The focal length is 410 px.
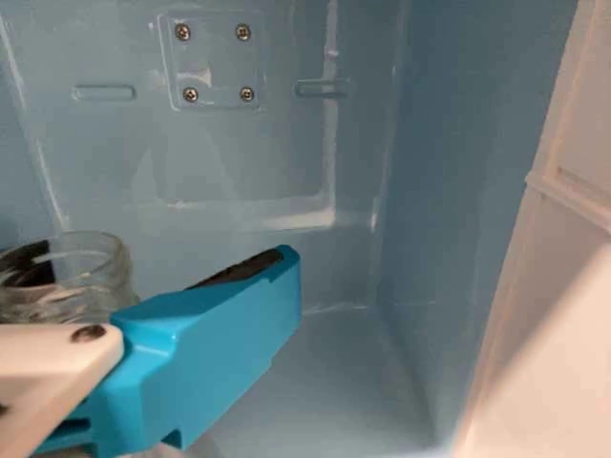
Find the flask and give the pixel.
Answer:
(62, 276)

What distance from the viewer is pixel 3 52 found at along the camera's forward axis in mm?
207
